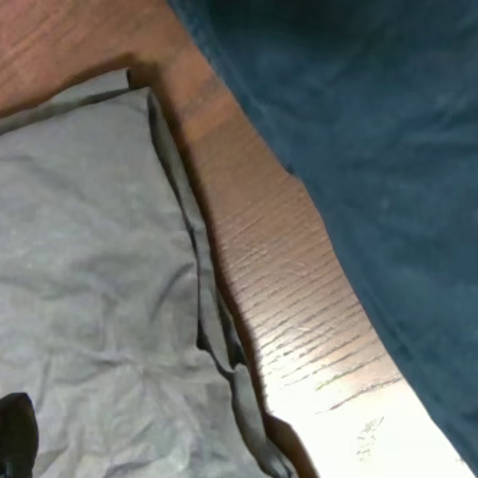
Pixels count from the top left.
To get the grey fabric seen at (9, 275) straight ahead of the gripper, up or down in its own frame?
down

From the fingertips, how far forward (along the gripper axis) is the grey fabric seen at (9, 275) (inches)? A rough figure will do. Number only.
6

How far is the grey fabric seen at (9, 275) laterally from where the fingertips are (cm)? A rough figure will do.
left 15

